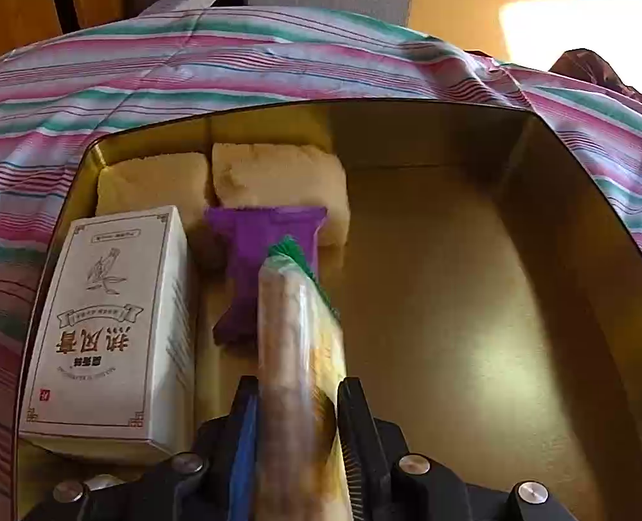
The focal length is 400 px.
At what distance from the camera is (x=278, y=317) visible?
12.1 cm

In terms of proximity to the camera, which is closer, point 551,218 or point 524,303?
point 524,303

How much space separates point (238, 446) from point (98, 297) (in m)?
0.082

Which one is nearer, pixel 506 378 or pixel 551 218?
pixel 506 378

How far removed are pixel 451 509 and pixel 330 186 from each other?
16.4 cm

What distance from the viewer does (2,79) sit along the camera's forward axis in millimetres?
355

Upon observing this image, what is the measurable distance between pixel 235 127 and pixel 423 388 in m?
0.165

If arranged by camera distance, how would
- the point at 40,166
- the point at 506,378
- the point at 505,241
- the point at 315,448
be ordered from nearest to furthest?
the point at 315,448, the point at 506,378, the point at 505,241, the point at 40,166

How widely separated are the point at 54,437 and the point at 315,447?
8.2 cm

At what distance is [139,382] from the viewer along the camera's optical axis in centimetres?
10.8

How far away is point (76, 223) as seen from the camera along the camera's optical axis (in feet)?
0.488

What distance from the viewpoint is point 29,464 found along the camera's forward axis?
92mm

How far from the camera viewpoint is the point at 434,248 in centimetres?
21.5

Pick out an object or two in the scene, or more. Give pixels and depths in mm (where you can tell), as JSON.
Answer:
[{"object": "long cracker packet", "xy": [297, 381], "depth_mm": 109}, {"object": "purple wrapper", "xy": [259, 252]}, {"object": "white box", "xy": [114, 330], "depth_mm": 118}, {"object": "gold tin", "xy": [589, 247], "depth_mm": 193}]

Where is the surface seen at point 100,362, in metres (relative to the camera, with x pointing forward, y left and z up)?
(0.111, 0.071, -0.032)

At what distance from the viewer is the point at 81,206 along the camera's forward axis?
168 mm

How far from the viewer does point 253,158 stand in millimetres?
202

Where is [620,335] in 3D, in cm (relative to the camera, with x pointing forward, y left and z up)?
(17.1, -16.9, -3.8)
